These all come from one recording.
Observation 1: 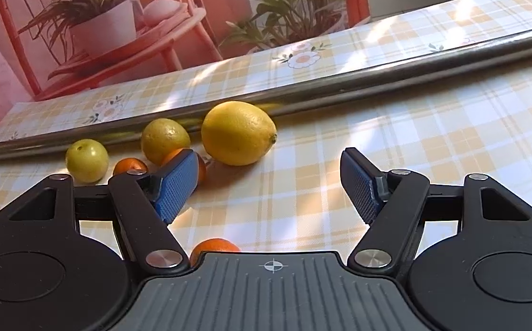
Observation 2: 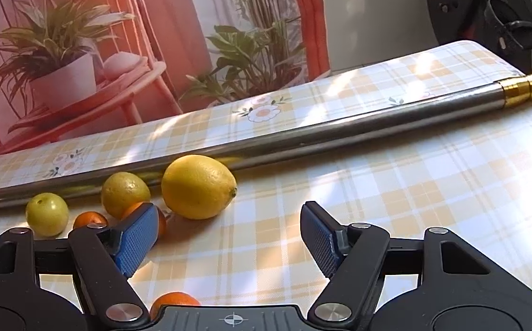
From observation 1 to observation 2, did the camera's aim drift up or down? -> up
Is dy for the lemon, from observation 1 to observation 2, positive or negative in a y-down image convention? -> positive
